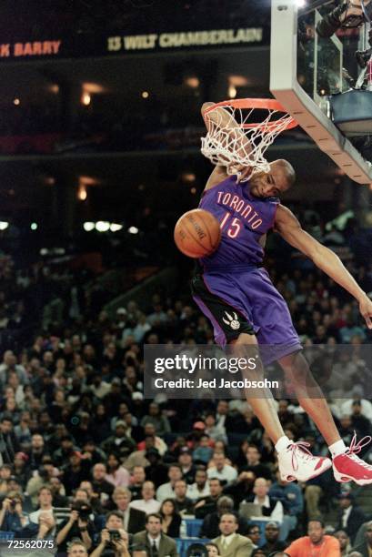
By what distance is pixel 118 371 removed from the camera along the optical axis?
13516mm

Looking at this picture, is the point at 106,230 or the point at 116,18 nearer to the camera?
the point at 116,18

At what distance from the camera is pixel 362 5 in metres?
5.22

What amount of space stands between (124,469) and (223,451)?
3.69ft

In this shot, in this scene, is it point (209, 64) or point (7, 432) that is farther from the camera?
point (209, 64)

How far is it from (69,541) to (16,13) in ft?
26.4

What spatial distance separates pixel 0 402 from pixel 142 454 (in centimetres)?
267

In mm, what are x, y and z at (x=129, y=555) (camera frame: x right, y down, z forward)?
(-530, 2604, 9180)

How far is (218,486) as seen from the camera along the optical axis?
9750 mm

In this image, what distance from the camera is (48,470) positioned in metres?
10.9

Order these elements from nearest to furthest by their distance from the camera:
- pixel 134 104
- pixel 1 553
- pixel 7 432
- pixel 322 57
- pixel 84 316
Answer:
pixel 322 57, pixel 1 553, pixel 7 432, pixel 84 316, pixel 134 104

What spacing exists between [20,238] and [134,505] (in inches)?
396

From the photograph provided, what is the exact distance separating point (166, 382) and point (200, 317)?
11.0 feet

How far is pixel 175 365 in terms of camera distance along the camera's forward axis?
10641 mm

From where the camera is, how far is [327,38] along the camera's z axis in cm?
520

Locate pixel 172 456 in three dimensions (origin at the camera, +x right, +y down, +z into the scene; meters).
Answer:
(-0.15, 1.98, 10.88)

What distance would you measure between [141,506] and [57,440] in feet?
7.29

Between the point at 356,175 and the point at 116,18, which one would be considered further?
the point at 116,18

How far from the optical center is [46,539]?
961 centimetres

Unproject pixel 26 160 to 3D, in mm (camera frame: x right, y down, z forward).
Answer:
(-3073, -2274, 18844)

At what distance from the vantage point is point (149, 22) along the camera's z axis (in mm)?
15516

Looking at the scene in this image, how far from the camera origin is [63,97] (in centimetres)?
1942

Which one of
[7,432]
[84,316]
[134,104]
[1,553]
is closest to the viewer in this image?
[1,553]
